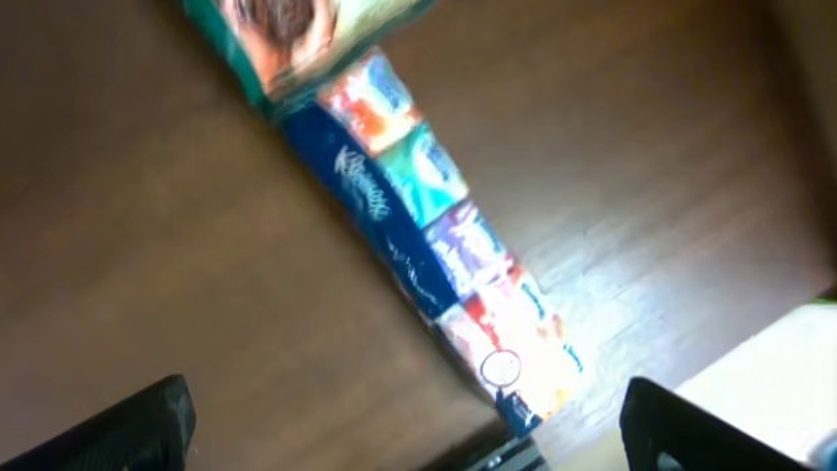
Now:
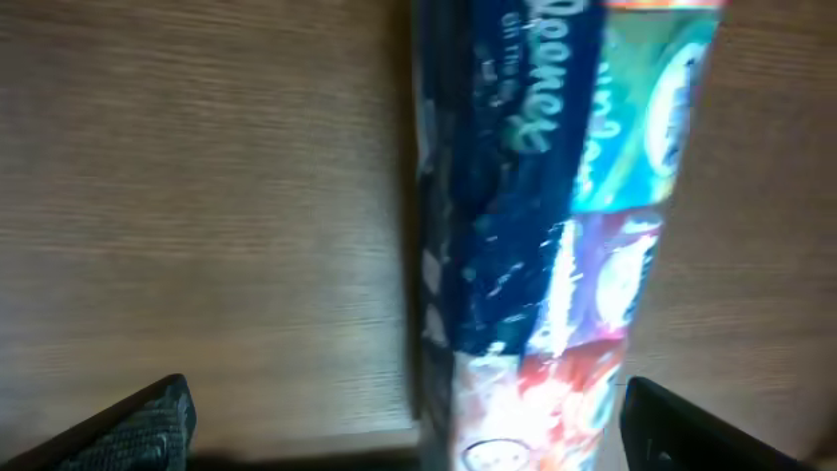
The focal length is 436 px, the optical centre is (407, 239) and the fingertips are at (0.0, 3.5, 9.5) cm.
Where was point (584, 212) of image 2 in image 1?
[427, 223]
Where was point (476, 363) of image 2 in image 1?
[444, 318]
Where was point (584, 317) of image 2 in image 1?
[476, 264]
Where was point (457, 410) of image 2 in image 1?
[460, 352]
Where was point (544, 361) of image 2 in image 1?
[475, 297]
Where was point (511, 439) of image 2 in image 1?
[496, 351]
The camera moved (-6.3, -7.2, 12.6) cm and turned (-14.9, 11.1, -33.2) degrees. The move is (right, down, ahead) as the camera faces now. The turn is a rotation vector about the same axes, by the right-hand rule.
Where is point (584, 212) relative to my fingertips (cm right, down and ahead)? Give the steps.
Same point in image 1: (427, 223)
Lens distortion: small
Without the rotation = (427, 223) rotated by (14.9, -11.1, 33.2) degrees = (385, 101)
Shift in x = 385 - 584 = -199 px
Pixels from centre = 385 - 407 = -22 px
Depth = (focal length * move right - pixels from centre * move ahead) / shift = (436 * (-6.3) - (-22) * 12.6) / (-199) = (-2746.8 - (-277.2)) / (-199) = -2469.6 / (-199) = 12.4 cm
Right of the camera = (x - centre x) * depth / focal length = (584 - 407) * 12.4 / 436 = 5.0 cm
Down from the camera = (y - centre y) * depth / focal length = (212 - 239) * 12.4 / 436 = -0.8 cm
From the fingertips = (right, down, depth) - fingertips = (5.0, -0.8, 12.4) - (0.0, 3.5, 9.5) = (5.0, -4.3, 2.9) cm
Between the fingers? no
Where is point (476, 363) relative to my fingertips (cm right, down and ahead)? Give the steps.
Same point in image 1: (444, 318)
Lens distortion: small
Without the rotation = (444, 318) rotated by (14.9, -11.1, 33.2) degrees = (346, 193)
Shift in y = 193 - 363 = -170 px
Pixels from centre = 193 - 239 = -46 px
Depth = (focal length * move down - pixels from centre * move ahead) / shift = (436 * (-7.2) - (-46) * 12.6) / (-170) = (-3139.2 - (-579.6)) / (-170) = -2559.6 / (-170) = 15.1 cm
Right of the camera = (x - centre x) * depth / focal length = (476 - 407) * 15.1 / 436 = 2.4 cm
Down from the camera = (y - centre y) * depth / focal length = (363 - 239) * 15.1 / 436 = 4.3 cm
From the fingertips = (right, down, depth) - fingertips = (2.4, 4.3, 15.1) - (0.0, 3.5, 9.5) = (2.4, 0.8, 5.6) cm
Between the fingers? no
